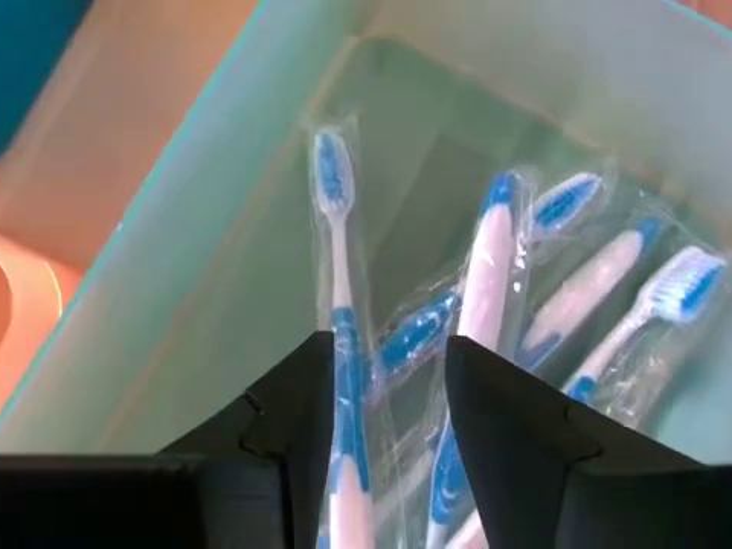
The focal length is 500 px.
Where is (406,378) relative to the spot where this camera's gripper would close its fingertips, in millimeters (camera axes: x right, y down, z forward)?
(9, 18, 68)

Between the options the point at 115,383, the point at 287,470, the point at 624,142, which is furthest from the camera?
the point at 624,142

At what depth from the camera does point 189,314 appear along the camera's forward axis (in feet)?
0.598

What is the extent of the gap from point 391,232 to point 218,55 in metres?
0.099

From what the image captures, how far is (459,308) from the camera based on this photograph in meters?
0.180

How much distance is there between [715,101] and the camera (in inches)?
7.78

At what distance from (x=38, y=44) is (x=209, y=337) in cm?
12.3

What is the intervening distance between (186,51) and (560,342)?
182mm

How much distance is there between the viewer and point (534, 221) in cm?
17.7

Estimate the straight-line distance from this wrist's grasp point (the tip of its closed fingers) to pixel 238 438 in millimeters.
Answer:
52

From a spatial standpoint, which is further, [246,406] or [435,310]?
[435,310]

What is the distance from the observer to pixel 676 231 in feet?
0.634

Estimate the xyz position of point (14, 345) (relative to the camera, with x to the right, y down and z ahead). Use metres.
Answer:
(-0.131, 0.026, 0.177)

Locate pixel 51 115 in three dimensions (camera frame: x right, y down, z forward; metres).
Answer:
(-0.124, -0.063, 0.188)

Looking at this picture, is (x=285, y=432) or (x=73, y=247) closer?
(x=285, y=432)

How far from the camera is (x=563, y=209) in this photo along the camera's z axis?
0.181 m

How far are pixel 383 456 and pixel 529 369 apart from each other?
6.0cm

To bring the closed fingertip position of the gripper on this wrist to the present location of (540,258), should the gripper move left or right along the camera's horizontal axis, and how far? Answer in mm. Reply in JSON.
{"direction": "right", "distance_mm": 58}

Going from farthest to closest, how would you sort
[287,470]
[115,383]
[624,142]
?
[624,142] → [115,383] → [287,470]

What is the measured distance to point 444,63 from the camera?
7.79 inches

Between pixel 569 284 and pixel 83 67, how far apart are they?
205 mm

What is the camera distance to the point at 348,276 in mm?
186

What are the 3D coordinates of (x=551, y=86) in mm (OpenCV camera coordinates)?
(73, -75, 198)

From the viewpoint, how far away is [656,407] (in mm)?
185

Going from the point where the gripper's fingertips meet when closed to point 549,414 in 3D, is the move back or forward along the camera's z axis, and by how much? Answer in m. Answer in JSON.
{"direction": "back", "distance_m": 0.040}

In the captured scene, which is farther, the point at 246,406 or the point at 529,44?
the point at 529,44

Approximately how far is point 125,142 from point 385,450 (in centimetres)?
15.3
